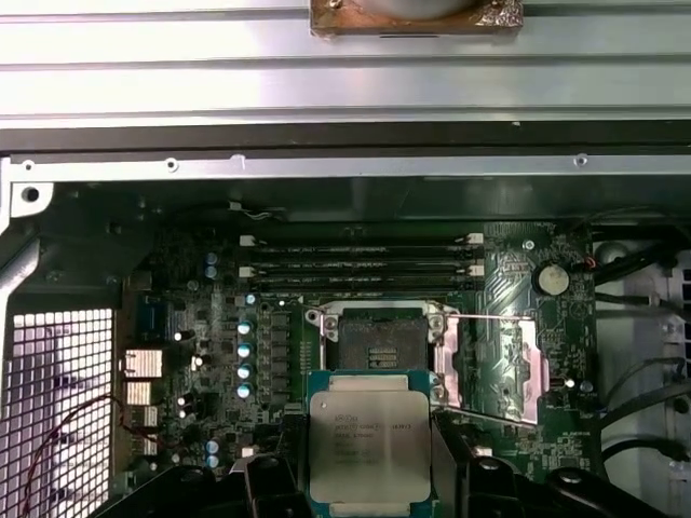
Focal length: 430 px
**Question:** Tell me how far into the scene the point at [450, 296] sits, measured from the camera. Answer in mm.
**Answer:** 287mm or so.

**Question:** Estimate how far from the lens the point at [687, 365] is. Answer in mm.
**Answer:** Roughly 287mm.

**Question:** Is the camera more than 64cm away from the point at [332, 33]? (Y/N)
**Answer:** N.

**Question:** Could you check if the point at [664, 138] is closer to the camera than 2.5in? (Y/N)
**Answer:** N.

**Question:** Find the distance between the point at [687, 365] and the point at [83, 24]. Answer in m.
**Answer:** Estimated: 0.50m.

